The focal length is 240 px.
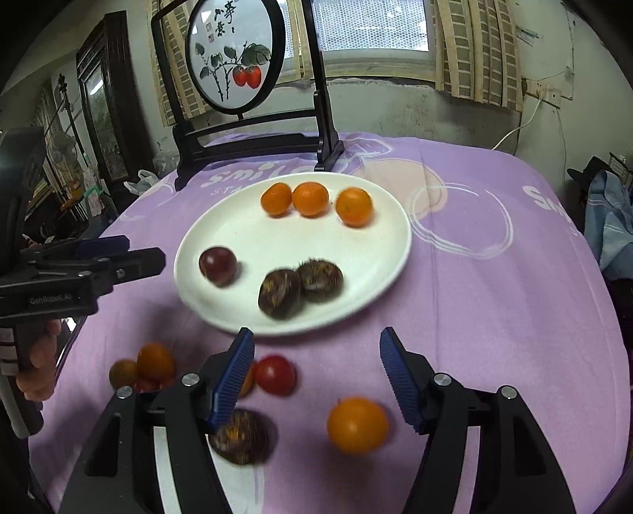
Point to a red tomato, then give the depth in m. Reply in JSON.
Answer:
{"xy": [275, 375], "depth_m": 0.155}

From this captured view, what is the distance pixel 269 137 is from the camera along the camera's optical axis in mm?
419

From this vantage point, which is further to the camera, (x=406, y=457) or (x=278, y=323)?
(x=278, y=323)

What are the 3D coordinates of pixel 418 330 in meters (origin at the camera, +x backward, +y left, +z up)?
(-0.185, -0.083, -0.050)

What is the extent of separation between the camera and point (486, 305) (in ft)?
0.60

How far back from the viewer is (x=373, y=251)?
0.24 metres

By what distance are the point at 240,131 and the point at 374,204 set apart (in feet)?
3.54

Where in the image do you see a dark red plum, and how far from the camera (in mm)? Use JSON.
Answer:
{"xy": [217, 265], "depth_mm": 218}

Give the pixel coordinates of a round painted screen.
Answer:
(231,56)

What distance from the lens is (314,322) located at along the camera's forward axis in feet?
0.54

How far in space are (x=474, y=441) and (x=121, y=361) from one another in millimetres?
300

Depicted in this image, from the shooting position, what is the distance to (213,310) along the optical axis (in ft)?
0.67

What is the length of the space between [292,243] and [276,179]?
0.12 m

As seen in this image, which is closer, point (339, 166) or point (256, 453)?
point (256, 453)

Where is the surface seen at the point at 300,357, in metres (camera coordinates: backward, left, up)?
(-0.185, 0.014, -0.070)

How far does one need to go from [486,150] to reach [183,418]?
0.60 meters

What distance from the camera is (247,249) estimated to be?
0.28 metres

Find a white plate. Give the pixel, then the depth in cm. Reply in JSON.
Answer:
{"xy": [277, 237], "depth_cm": 28.3}

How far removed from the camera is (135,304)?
0.24m

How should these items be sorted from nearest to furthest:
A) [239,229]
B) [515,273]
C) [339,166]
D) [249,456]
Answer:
1. [249,456]
2. [515,273]
3. [239,229]
4. [339,166]

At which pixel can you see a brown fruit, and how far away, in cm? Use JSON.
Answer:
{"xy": [239, 435], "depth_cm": 12.6}

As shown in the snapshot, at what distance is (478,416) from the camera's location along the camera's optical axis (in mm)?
61
